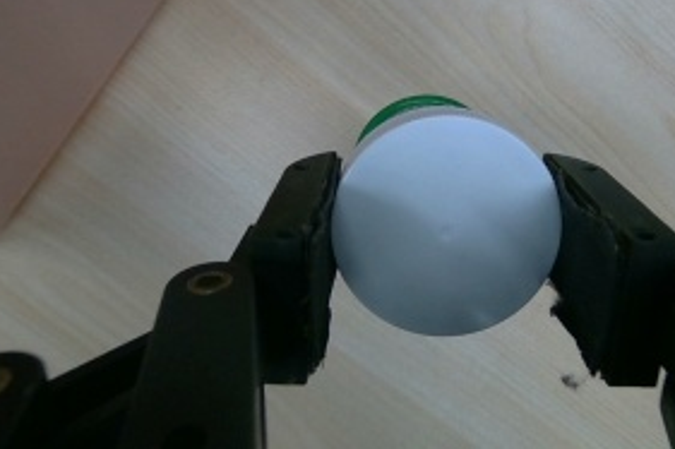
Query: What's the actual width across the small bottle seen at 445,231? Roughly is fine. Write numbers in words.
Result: four centimetres
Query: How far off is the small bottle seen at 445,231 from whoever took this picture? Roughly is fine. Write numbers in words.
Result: nine centimetres
